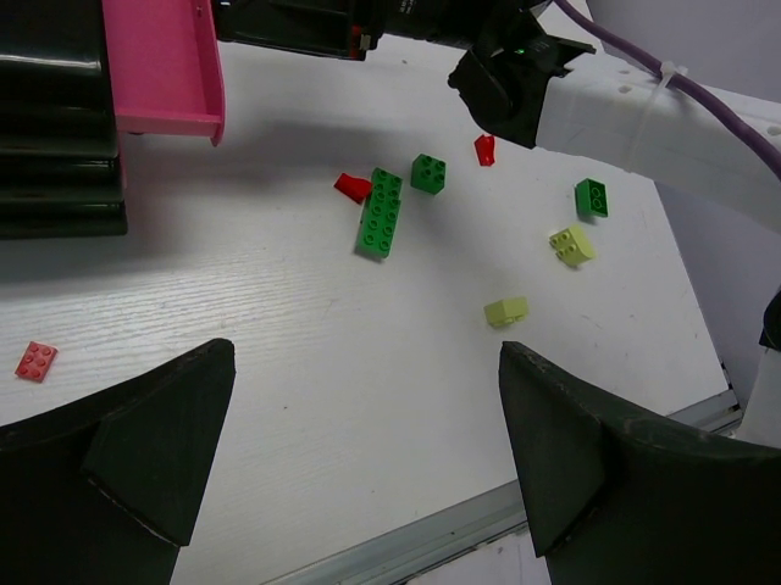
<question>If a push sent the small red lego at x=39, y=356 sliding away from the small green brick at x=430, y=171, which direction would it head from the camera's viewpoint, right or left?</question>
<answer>left</answer>
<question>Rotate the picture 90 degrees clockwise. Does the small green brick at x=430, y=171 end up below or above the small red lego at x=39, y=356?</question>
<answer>below</answer>
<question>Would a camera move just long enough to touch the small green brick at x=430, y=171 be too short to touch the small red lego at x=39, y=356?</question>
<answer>no</answer>
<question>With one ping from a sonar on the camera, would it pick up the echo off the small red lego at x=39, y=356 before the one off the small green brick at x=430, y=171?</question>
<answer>yes</answer>
